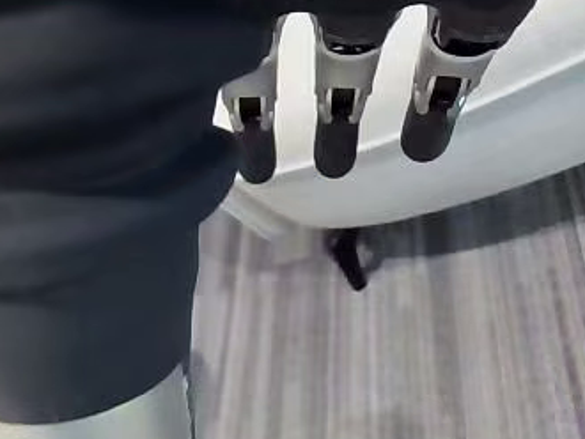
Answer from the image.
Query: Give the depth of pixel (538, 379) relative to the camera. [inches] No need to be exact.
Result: ~22 inches.
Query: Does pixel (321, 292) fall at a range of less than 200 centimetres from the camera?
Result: Yes.
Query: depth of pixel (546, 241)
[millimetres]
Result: ~637 millimetres.
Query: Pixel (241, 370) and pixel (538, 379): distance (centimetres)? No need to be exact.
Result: ~41 centimetres.
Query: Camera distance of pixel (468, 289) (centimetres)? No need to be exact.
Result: ~66 centimetres.
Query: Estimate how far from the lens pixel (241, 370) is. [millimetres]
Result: ~792 millimetres.
